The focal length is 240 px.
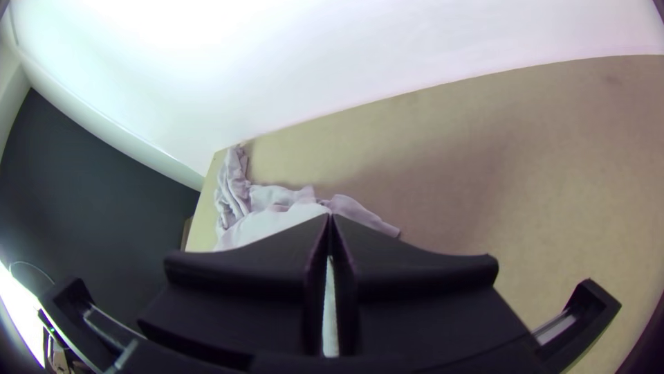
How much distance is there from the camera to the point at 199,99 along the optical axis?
1.464 feet

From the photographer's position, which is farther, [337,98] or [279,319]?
[337,98]

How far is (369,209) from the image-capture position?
26.8 cm

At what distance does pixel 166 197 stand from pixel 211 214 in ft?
3.706

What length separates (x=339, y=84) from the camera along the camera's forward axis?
348 mm

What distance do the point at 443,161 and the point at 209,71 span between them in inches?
15.53

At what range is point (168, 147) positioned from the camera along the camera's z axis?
2.502ft

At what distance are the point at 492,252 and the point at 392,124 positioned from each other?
0.656 ft

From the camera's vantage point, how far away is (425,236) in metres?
0.213

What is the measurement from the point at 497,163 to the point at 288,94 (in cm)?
33.0

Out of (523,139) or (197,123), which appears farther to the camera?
(197,123)

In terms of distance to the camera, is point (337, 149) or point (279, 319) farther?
point (337, 149)

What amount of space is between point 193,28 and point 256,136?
0.297 meters

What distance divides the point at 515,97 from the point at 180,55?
507 mm

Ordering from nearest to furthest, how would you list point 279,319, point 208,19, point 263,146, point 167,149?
point 279,319 < point 208,19 < point 263,146 < point 167,149

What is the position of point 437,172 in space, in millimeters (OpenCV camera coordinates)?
(113, 15, 235)

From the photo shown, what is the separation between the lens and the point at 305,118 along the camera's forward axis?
0.438 m

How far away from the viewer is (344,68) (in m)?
0.319

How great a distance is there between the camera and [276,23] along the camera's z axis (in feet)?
0.879

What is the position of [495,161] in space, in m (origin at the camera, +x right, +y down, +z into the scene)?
(0.165, 0.004, 0.197)

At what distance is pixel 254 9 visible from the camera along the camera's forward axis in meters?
0.249

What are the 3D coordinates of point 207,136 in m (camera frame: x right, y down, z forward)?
(-0.347, -0.060, 0.602)

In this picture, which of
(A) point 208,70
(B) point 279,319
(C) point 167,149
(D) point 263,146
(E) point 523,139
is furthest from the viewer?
(C) point 167,149
